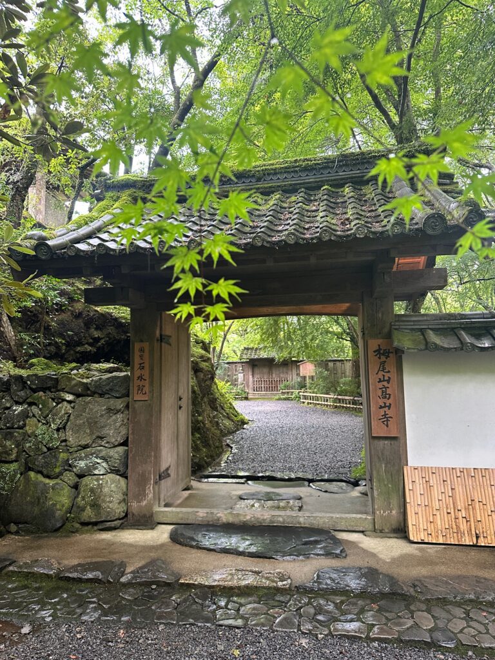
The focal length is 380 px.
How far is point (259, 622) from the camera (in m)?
2.86
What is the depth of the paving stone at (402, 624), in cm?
278.1
